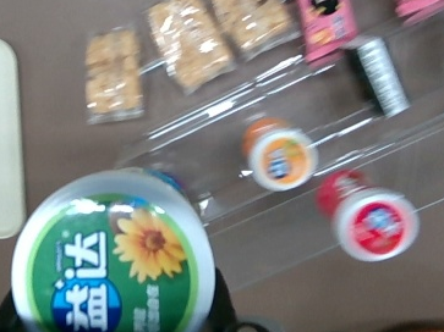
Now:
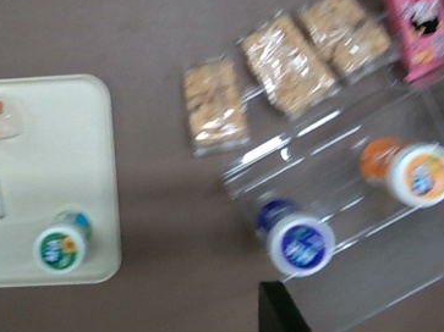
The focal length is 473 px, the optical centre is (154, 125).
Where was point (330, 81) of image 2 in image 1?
[226, 56]
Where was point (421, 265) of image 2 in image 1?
[319, 246]
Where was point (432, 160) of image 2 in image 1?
[290, 145]
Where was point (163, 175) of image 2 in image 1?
[67, 140]
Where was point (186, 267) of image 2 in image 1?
hidden
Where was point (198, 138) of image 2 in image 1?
[91, 106]
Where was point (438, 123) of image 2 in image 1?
[346, 107]
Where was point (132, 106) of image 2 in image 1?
[39, 71]
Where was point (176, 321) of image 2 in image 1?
hidden
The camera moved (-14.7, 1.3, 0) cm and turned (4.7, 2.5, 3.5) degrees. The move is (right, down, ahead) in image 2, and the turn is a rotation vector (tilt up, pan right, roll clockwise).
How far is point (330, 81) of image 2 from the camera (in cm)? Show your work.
Same point in image 1: (226, 56)
Lens distortion: small
Without the rotation = (226, 56) rotated by (-4.7, -2.5, -3.5) degrees = (201, 92)
Shift in x = 201 - 330 = -129 px
Pixels from centre = 201 - 154 = 47 px
Depth = (focal length * move right - pixels from centre * move ahead) / shift = (473 * (-14.7) - 47 * 0) / (-129) = (-6953.1 - 0) / (-129) = -6953.1 / (-129) = 53.9 cm
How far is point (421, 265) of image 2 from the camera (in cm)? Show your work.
Same point in image 1: (319, 246)
Lens distortion: small
Without the rotation = (319, 246) rotated by (-4.7, -2.5, -3.5) degrees = (308, 276)
Shift in x = 308 - 421 = -113 px
Pixels from centre = 308 - 154 = 154 px
Depth = (focal length * move right - pixels from centre * move ahead) / shift = (473 * (-14.7) - 154 * 0) / (-113) = (-6953.1 - 0) / (-113) = -6953.1 / (-113) = 61.5 cm
